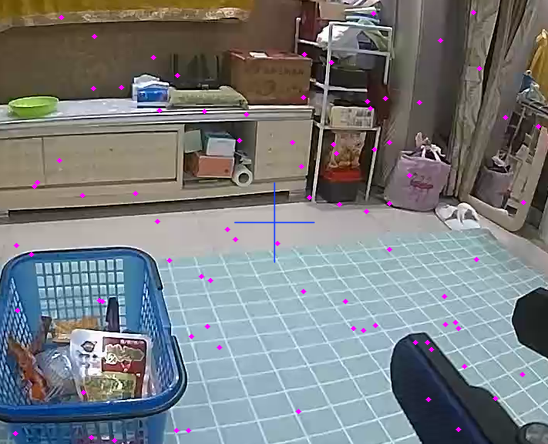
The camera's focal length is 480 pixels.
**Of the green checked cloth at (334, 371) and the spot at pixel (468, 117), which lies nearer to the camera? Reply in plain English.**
Comparing the green checked cloth at (334, 371) and the spot at pixel (468, 117), the smaller distance from the camera belongs to the green checked cloth at (334, 371).

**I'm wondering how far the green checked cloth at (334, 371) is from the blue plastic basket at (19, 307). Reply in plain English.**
The Euclidean distance from the blue plastic basket at (19, 307) to the green checked cloth at (334, 371) measures 1.3 feet.

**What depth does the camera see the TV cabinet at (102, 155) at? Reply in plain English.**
The scene depth at the TV cabinet at (102, 155) is 5.6 feet.

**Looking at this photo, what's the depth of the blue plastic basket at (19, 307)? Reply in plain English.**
Relative to the camera, the blue plastic basket at (19, 307) sits at a depth of 1.6 feet.

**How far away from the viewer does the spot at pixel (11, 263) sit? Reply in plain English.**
The range from the camera to the spot at pixel (11, 263) is 1.6 feet.

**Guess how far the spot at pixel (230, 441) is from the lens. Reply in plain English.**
The spot at pixel (230, 441) has a depth from the camera of 1.5 feet.

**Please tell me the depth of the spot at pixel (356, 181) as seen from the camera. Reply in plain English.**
From the look of it, the spot at pixel (356, 181) is 7.0 feet from the camera.

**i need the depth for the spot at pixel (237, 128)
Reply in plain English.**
The distance between the lens and the spot at pixel (237, 128) is 6.4 feet.

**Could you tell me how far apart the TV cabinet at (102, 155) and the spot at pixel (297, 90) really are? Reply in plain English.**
From the TV cabinet at (102, 155) to the spot at pixel (297, 90) it is 2.8 feet.

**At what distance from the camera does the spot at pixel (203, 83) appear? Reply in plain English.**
The scene depth at the spot at pixel (203, 83) is 6.4 feet.

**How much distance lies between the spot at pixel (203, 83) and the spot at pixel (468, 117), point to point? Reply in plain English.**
In the real scene, the spot at pixel (203, 83) and the spot at pixel (468, 117) are separated by 4.2 feet, point to point.

